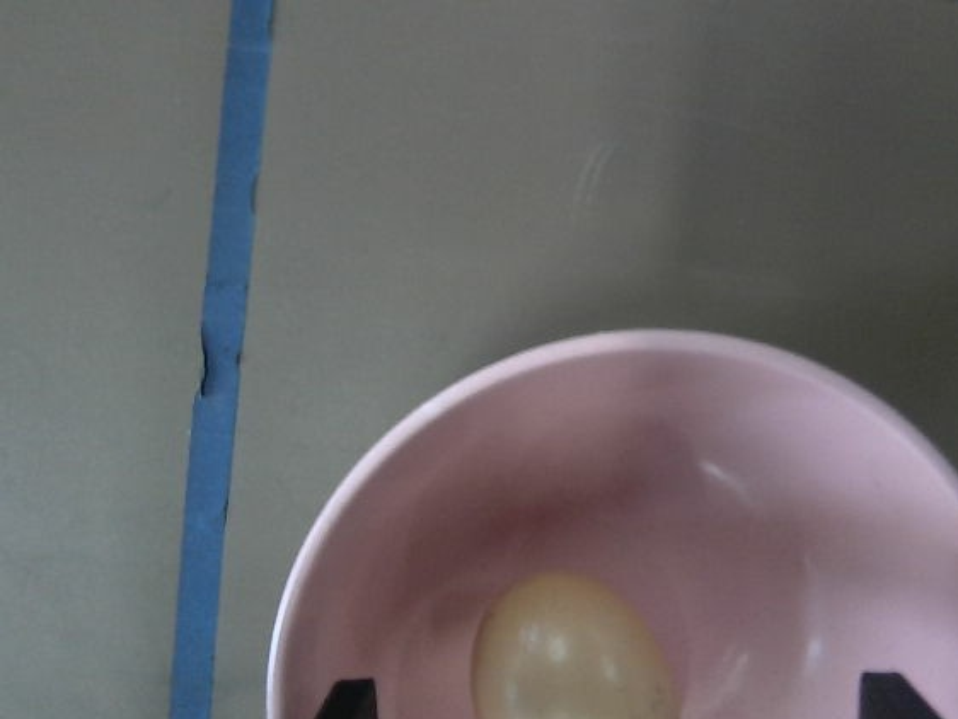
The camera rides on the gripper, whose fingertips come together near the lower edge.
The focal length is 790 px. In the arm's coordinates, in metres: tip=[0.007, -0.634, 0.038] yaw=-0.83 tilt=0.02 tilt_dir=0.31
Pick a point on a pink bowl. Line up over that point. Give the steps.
Pink bowl: at (796, 546)
Where the gripper would land: (609, 683)
Offset right in the picture ~ 0.045 m
Offset up in the picture ~ 0.024 m
Picture right, in the arm's axes = (cos(yaw), sin(yaw)) = (cos(-0.83), sin(-0.83)) = (0.675, -0.738)
Picture up, in the arm's axes = (-sin(yaw), cos(yaw)) = (0.738, 0.675)
Move = offset right * picture right + offset up * picture up = 0.045 * (0.675, -0.738) + 0.024 * (0.738, 0.675) = (0.048, -0.017) m
Goal = tip + move = (0.007, -0.634) + (0.048, -0.017) = (0.055, -0.651) m
Distance to move = sqrt(0.048**2 + (-0.017)**2) = 0.051 m
Already lined up (within 0.02 m)? 0.051 >= 0.02, so no
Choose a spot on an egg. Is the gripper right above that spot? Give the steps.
Egg: at (573, 685)
Where the gripper would land: (609, 683)
Offset right in the picture ~ -0.007 m
Offset up in the picture ~ 0.000 m
Picture right, in the arm's axes = (cos(yaw), sin(yaw)) = (cos(-0.83), sin(-0.83)) = (0.675, -0.738)
Picture up, in the arm's axes = (-sin(yaw), cos(yaw)) = (0.738, 0.675)
Move = offset right * picture right + offset up * picture up = -0.007 * (0.675, -0.738) + 0.000 * (0.738, 0.675) = (-0.005, 0.005) m
Goal = tip + move = (0.007, -0.634) + (-0.005, 0.005) = (0.002, -0.629) m
Distance to move = sqrt((-0.005)**2 + 0.005**2) = 0.007 m
Lined up (within 0.02 m)? 0.007 < 0.02, so yes
